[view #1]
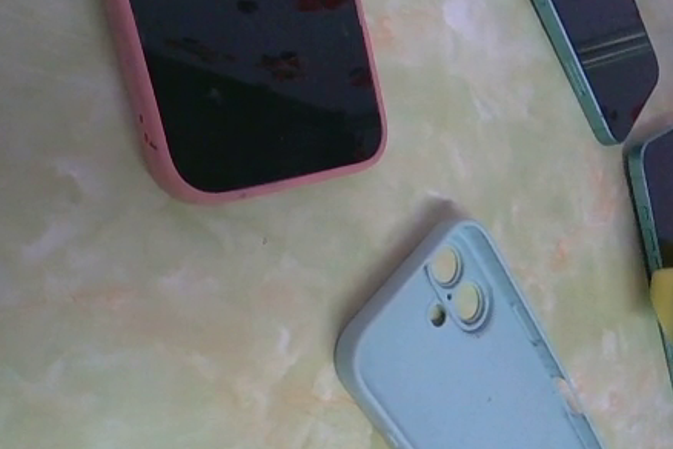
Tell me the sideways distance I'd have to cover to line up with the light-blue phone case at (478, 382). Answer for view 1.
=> 3.9 centimetres right
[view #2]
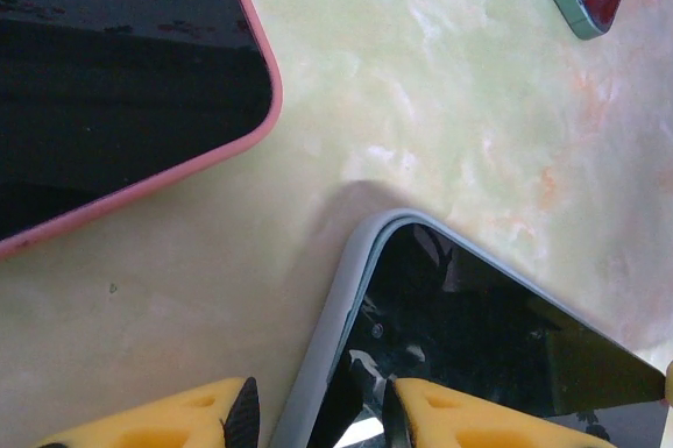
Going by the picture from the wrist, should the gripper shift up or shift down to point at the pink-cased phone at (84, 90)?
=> up
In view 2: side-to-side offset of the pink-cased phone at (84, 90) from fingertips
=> 3.9 centimetres left
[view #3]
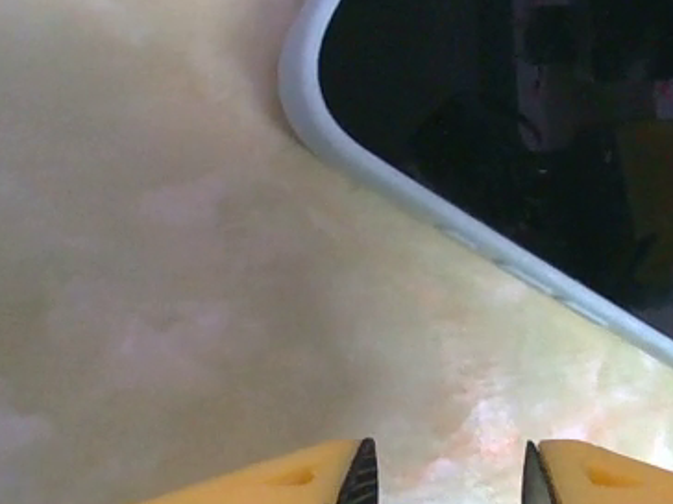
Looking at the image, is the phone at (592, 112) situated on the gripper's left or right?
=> right
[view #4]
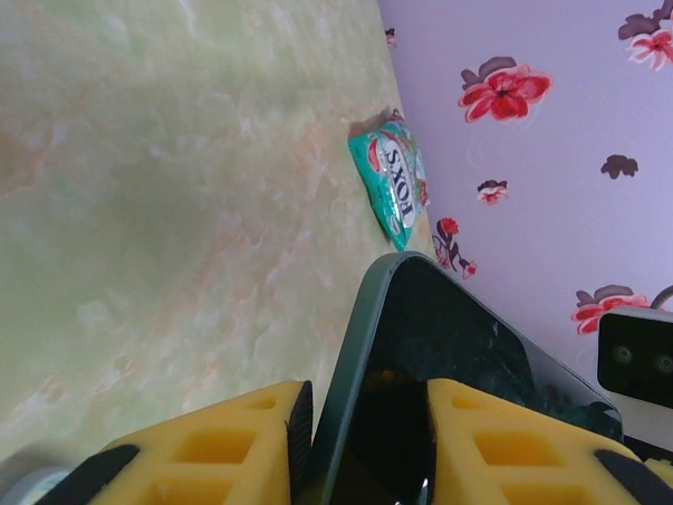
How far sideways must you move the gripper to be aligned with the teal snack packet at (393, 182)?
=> 3.0 centimetres right
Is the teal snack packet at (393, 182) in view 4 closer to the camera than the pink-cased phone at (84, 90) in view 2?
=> no
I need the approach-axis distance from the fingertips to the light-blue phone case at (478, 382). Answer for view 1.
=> around 10.1 centimetres
